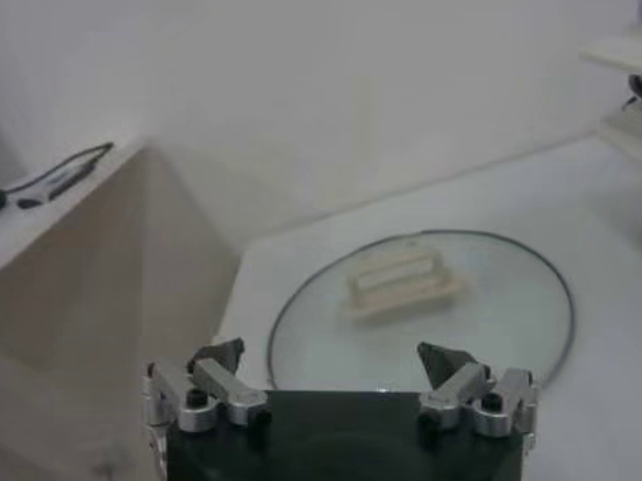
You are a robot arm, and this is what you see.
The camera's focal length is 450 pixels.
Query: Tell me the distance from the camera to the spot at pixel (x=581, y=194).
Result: 49.1 cm
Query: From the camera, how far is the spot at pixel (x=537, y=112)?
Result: 59.0 cm
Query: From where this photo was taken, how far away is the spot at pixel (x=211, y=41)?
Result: 54.7 cm
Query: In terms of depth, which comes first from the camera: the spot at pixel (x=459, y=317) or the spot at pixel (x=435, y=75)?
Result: The spot at pixel (x=459, y=317)
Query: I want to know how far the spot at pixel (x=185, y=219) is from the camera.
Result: 66.2 cm
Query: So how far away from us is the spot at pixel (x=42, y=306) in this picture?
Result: 72.6 cm
